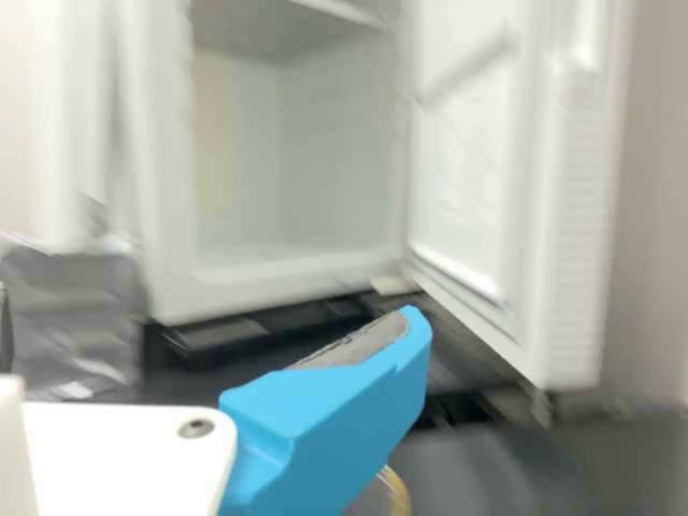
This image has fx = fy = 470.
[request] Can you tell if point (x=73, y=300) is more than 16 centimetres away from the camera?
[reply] Yes
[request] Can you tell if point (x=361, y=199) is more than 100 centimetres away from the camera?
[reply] No
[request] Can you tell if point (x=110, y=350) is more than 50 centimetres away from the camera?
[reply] No
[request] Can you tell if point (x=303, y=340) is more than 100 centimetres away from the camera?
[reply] No
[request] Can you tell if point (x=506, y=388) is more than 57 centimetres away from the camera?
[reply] No
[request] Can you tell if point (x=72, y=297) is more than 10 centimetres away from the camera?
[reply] Yes
